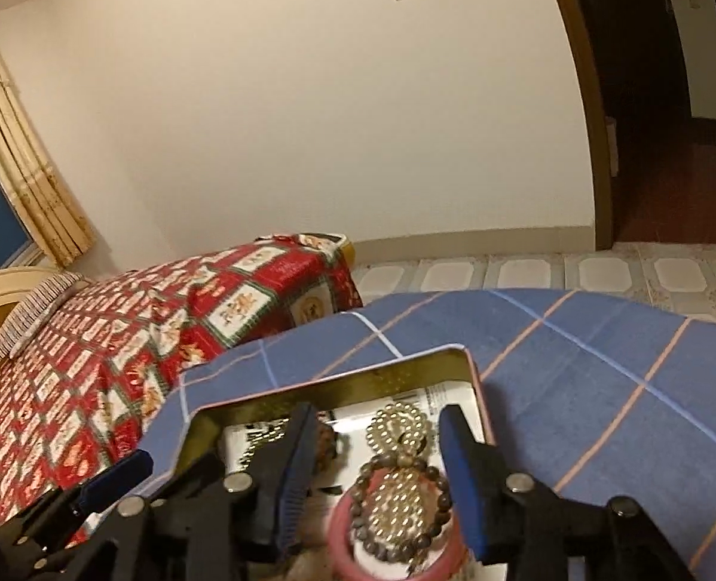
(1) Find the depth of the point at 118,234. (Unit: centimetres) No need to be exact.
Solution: 194 cm from the camera.
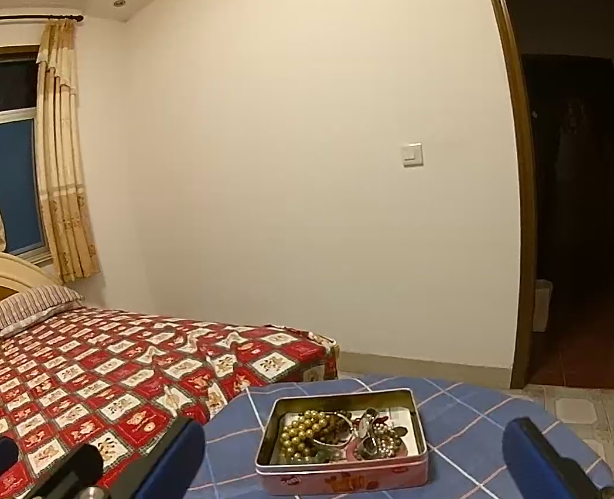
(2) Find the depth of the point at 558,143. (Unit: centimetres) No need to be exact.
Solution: 229 cm from the camera.
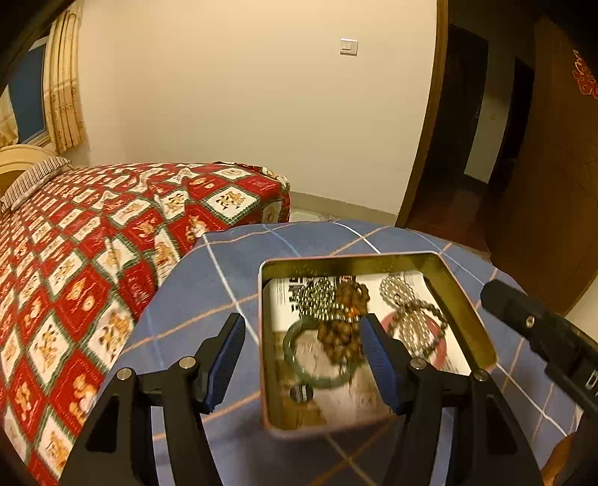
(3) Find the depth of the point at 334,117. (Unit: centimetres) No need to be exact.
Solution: 106 cm from the camera.
